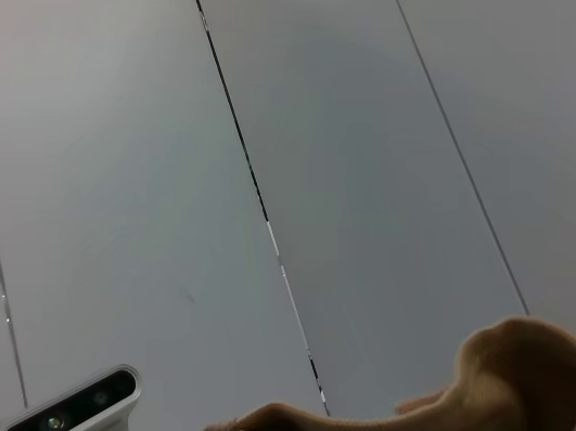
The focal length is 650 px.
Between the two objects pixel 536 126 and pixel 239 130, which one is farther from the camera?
pixel 239 130

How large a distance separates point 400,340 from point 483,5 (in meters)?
0.41

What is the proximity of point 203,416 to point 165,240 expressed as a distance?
0.26 m

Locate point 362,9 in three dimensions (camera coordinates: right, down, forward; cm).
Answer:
(9.8, -27.2, 86.8)

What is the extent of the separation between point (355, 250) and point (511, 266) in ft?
0.83

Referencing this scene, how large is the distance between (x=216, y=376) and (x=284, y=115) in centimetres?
40.4

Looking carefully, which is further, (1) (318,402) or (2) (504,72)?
(1) (318,402)

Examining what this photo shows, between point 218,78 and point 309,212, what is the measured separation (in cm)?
31.6

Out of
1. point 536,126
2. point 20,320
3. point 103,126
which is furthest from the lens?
point 103,126

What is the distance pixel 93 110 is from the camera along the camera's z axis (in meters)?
0.99

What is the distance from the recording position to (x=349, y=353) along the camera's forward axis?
36.63 inches

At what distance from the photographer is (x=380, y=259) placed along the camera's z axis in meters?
0.87

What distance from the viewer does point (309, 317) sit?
1004 millimetres

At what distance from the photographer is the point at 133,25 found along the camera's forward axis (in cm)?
108.9

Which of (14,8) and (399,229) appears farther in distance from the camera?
(14,8)

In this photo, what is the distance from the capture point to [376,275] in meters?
0.87

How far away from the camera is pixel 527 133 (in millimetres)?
682

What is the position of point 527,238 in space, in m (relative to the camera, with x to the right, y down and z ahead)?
(0.244, 0.024, 0.679)

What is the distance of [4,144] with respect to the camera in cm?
90.6

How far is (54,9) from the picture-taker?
3.368 ft

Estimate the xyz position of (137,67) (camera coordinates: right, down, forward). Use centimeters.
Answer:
(-24.4, -24.0, 106.1)

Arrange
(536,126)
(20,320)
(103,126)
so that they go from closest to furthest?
1. (536,126)
2. (20,320)
3. (103,126)

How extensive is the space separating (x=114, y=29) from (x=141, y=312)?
473mm
